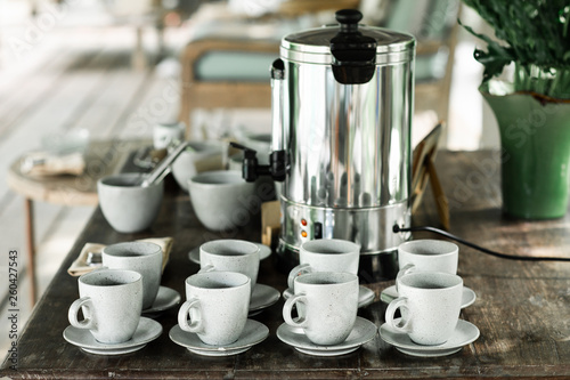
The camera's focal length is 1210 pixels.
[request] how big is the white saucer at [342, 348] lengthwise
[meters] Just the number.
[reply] 0.14
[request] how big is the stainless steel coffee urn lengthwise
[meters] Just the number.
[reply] 0.44
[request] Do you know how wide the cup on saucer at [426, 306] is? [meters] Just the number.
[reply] 0.10
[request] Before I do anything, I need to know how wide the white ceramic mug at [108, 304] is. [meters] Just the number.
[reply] 0.09
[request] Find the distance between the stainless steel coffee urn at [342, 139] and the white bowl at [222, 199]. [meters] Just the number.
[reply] 0.40
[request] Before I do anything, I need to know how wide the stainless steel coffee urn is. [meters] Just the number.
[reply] 0.27
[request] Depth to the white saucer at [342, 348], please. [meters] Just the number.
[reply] 1.74
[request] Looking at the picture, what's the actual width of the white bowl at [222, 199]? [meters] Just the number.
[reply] 0.14
